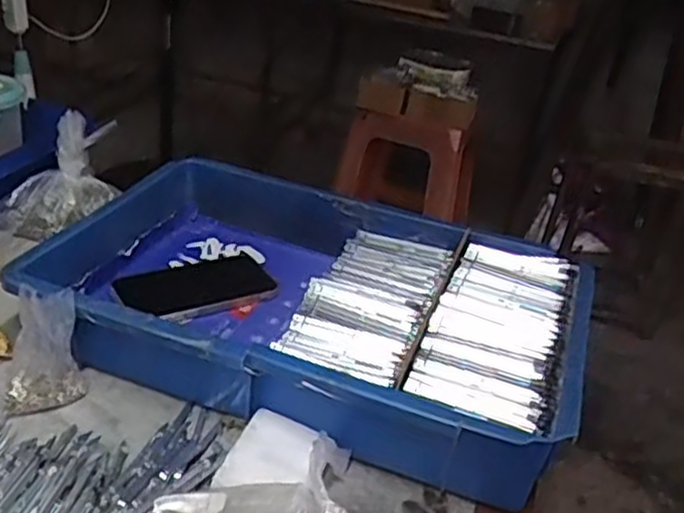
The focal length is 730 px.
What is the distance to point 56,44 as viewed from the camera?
6.647ft

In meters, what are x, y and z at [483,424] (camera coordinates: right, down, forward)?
(0.088, 0.105, 0.458)

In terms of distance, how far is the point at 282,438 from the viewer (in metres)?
0.50

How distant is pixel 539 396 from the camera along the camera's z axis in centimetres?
50.8

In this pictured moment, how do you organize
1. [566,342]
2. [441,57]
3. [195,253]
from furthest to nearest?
[441,57], [195,253], [566,342]

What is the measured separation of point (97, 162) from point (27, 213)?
5.502ft

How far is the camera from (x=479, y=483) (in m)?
0.49

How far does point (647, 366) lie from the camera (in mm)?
1770

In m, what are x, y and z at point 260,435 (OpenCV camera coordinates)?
(-0.057, 0.124, 0.501)

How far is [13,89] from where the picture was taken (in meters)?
0.74

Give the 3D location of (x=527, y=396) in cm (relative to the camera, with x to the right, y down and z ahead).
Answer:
(12.7, 9.6, 50.6)

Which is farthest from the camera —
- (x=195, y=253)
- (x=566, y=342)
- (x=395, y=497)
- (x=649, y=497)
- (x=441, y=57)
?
(x=441, y=57)

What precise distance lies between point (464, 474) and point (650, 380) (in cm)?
143.4

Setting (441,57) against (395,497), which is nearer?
(395,497)

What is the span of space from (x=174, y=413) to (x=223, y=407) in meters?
0.04

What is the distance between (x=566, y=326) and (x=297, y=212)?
29.2 cm

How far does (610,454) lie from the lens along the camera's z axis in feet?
4.75

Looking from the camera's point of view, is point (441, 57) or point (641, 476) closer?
point (641, 476)

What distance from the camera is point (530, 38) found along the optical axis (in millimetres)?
1621

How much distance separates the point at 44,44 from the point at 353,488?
6.207ft

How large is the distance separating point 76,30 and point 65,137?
1548 mm

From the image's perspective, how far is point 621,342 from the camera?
5.730 ft

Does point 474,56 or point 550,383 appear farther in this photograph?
point 474,56
